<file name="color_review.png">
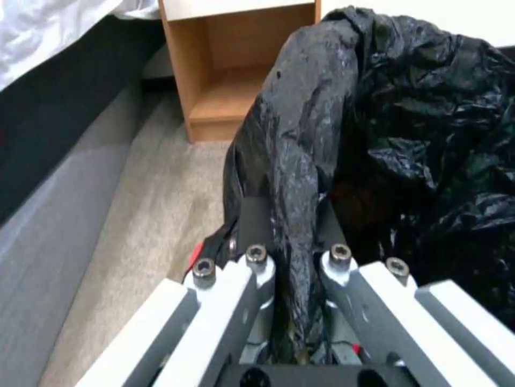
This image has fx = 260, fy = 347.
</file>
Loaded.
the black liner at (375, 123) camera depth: 178 mm.
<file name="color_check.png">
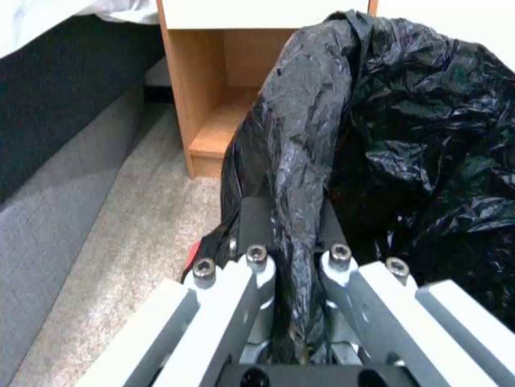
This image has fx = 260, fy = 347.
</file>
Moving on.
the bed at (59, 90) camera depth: 407 mm.
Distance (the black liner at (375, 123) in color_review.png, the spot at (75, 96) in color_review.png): 550 mm.
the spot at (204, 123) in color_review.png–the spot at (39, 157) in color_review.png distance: 431 mm.
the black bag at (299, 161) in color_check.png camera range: 105 mm.
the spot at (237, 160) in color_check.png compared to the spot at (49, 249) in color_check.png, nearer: The spot at (237, 160) in color_check.png.
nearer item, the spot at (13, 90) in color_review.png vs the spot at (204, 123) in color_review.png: The spot at (13, 90) in color_review.png.
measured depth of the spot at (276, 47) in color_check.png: 784 mm.
